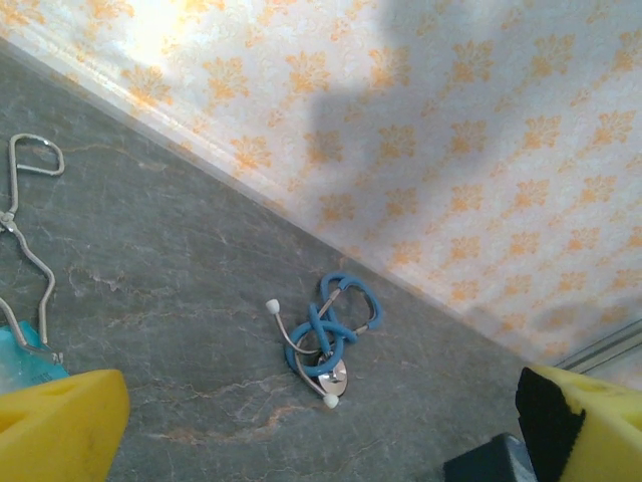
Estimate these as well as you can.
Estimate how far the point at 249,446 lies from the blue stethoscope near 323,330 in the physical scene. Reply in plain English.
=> Close to 12.2 cm.
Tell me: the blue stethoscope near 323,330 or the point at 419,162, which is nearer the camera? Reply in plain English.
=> The closer one is the blue stethoscope near 323,330.
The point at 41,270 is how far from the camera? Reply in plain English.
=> I'd say 27.3 cm.
